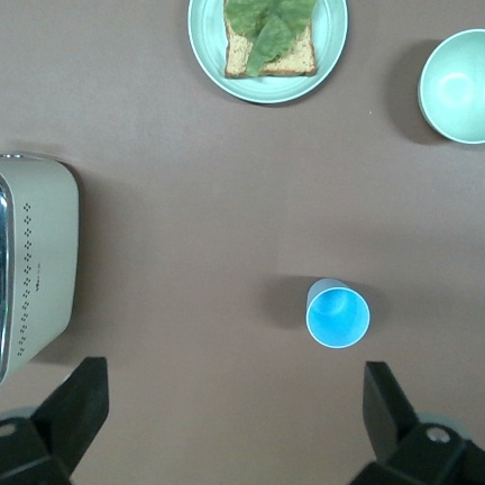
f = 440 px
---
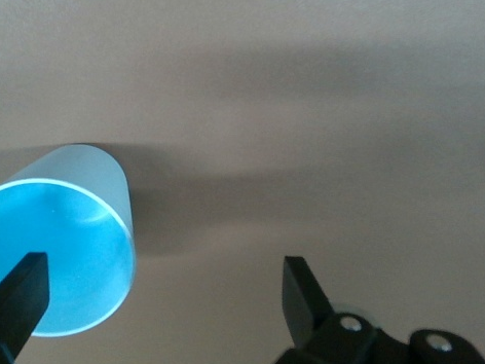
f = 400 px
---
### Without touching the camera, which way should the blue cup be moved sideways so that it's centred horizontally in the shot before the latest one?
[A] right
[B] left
[B] left

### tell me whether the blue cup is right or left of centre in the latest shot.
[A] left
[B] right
[A] left

